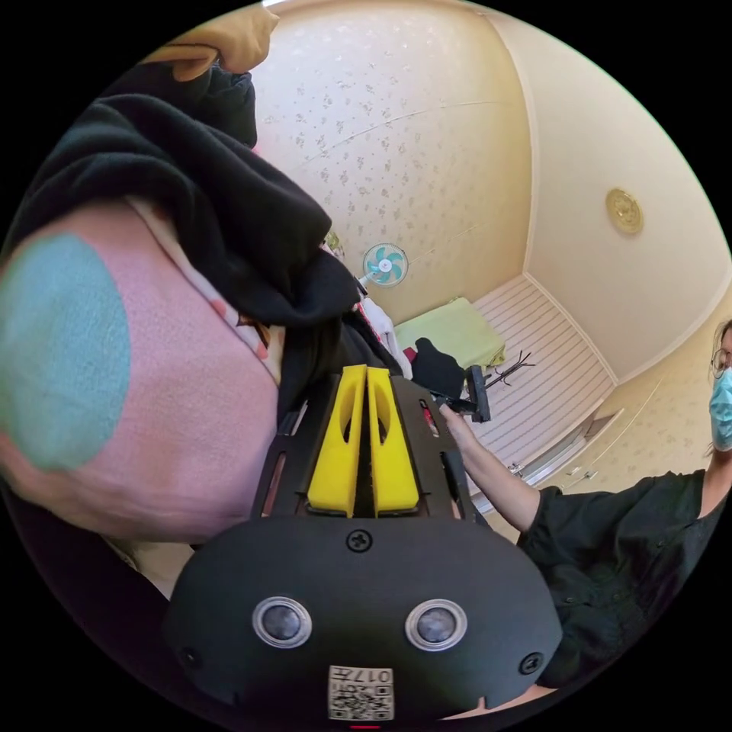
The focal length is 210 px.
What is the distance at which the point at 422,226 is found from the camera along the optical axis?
1665mm

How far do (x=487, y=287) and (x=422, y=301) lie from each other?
111.1 centimetres

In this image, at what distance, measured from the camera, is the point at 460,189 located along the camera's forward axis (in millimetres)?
1397

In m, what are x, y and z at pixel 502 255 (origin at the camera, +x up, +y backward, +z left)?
(1.554, -2.254, -1.751)

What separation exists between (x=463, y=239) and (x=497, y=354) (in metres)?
1.418

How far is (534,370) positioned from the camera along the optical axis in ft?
7.393

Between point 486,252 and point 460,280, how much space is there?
494 millimetres

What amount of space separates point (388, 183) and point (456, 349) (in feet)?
6.105

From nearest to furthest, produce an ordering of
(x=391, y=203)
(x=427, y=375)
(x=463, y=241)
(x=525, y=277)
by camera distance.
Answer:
(x=427, y=375) → (x=391, y=203) → (x=463, y=241) → (x=525, y=277)

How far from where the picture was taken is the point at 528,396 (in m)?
2.190

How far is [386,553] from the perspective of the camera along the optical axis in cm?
4.4

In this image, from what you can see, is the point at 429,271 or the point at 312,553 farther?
the point at 429,271

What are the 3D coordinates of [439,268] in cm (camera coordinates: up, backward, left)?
(117.2, -215.7, -77.9)

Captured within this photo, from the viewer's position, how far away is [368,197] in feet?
4.308

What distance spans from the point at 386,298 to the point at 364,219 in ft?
3.049

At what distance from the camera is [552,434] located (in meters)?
1.912

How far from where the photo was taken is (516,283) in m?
2.680

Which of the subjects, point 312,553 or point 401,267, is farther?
point 401,267

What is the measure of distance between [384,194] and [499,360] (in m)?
2.258

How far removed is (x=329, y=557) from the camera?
0.043 meters

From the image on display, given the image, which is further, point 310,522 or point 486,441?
point 486,441

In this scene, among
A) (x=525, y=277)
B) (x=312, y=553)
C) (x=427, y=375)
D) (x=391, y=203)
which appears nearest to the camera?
(x=312, y=553)

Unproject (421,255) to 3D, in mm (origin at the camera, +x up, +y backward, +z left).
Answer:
(1194, -1932, -518)
